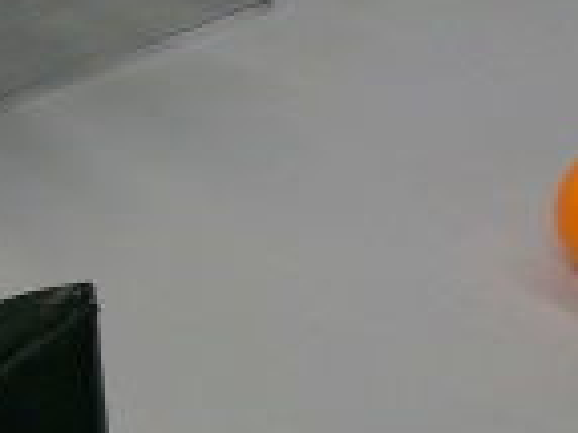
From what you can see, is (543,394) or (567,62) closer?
(543,394)

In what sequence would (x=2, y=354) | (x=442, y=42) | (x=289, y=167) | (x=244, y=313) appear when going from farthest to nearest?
1. (x=442, y=42)
2. (x=289, y=167)
3. (x=244, y=313)
4. (x=2, y=354)

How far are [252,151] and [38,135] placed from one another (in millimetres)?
102

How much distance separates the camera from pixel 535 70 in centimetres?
39.0

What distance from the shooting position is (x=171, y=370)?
10.31 inches

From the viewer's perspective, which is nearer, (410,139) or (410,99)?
(410,139)

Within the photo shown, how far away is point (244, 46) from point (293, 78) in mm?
51

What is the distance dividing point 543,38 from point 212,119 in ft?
0.540

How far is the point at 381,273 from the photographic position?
0.283 m

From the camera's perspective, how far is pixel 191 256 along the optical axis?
1.014ft

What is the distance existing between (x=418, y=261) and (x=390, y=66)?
0.157 metres

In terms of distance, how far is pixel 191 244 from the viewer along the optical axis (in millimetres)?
316

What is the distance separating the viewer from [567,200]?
0.811 ft

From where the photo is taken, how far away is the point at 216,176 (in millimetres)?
353

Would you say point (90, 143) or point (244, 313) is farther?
point (90, 143)

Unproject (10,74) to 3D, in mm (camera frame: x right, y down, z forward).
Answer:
(-127, -66, 442)

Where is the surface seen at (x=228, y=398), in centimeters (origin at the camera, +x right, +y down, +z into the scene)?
(-1.6, 5.0, 24.8)

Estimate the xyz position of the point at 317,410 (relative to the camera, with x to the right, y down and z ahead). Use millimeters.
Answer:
(8, 52, 237)

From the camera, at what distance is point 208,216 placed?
0.329 m

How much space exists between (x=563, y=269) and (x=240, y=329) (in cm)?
10.2

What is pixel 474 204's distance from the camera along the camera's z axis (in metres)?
0.308

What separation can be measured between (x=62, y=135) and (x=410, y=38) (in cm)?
17.1

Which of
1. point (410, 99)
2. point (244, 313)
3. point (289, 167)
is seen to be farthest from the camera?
point (410, 99)
